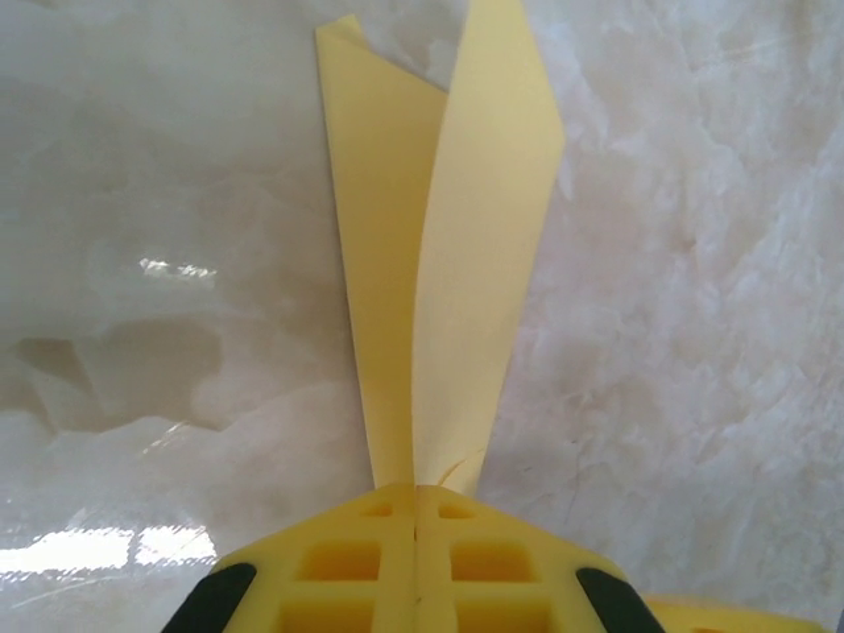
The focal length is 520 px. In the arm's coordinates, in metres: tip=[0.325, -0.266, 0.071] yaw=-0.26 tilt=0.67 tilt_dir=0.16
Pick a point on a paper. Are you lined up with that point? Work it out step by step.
Paper: at (443, 181)
Where the gripper would land if lowered straight down: (293, 414)
Offset right in the picture ≈ 0.048 m
Offset up in the picture ≈ 0.062 m
Picture right, in the arm's axes = (cos(yaw), sin(yaw)) = (cos(-0.26), sin(-0.26)) = (0.966, -0.257)
Picture up, in the arm's axes = (-sin(yaw), cos(yaw)) = (0.257, 0.966)
Move = offset right * picture right + offset up * picture up = 0.048 * (0.966, -0.257) + 0.062 * (0.257, 0.966) = (0.062, 0.048) m
Goal = tip + move = (0.325, -0.266) + (0.062, 0.048) = (0.387, -0.218) m
Length of the move = sqrt(0.062^2 + 0.048^2) = 0.078 m
Lined up (within 0.02 m)? 0.078 >= 0.02, so no
